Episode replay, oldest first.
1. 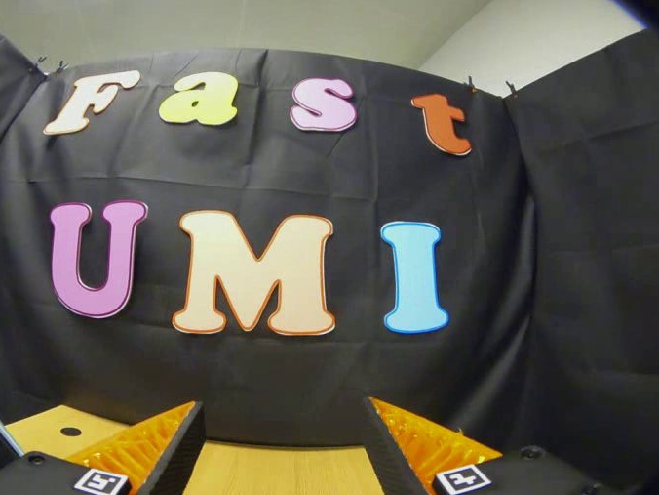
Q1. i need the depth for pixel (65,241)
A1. Roughly 0.543 m.

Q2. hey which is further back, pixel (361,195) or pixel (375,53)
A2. Looks like pixel (375,53).

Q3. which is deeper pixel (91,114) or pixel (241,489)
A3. Looks like pixel (91,114).

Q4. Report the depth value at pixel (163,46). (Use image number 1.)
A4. Around 1.699 m.

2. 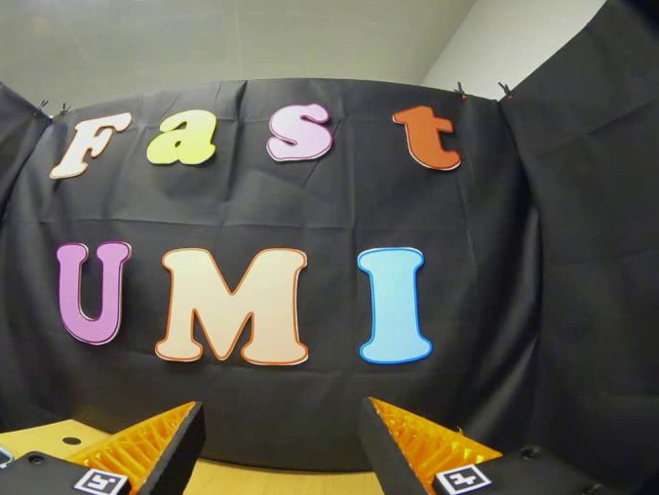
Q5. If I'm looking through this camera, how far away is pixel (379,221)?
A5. The depth is 0.793 m.

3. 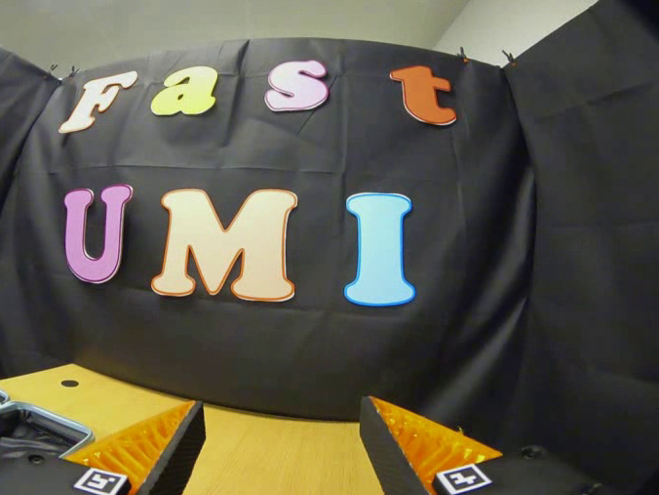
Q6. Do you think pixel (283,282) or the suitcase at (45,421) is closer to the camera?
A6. The closer one is the suitcase at (45,421).

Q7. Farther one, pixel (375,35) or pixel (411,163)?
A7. Pixel (375,35), I'd say.

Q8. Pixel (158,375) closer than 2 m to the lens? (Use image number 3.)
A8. yes

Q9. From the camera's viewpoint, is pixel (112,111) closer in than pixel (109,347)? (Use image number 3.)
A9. no

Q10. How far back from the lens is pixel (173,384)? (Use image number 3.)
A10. The camera is 0.671 m from pixel (173,384).

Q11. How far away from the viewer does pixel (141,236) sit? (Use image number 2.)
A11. Pixel (141,236) sits about 0.697 m away.

